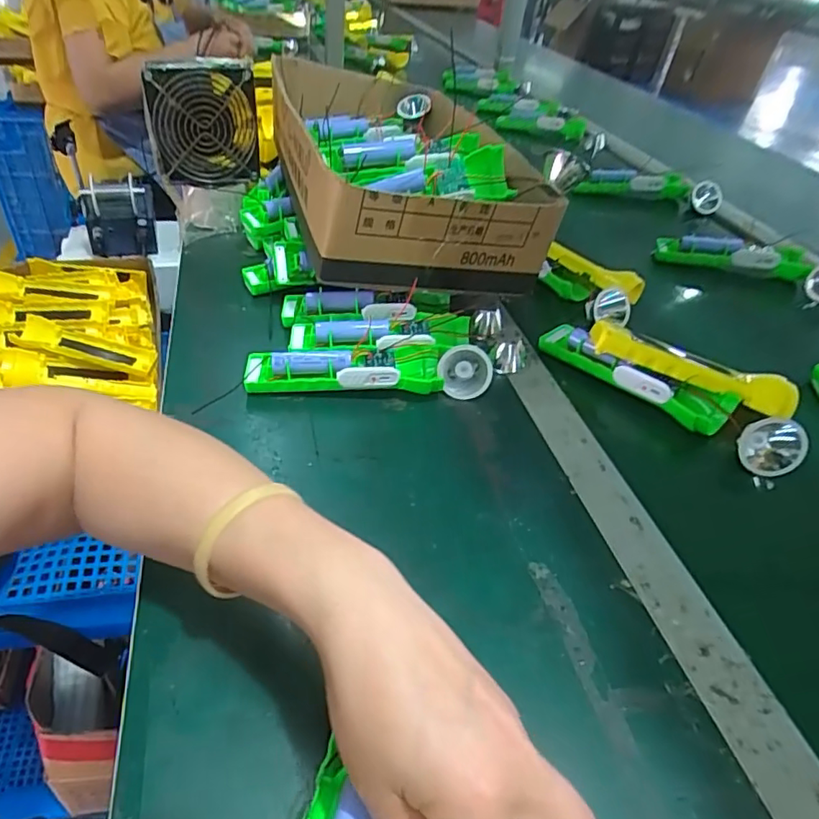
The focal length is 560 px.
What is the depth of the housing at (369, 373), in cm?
47.9
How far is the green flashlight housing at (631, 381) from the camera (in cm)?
49.3
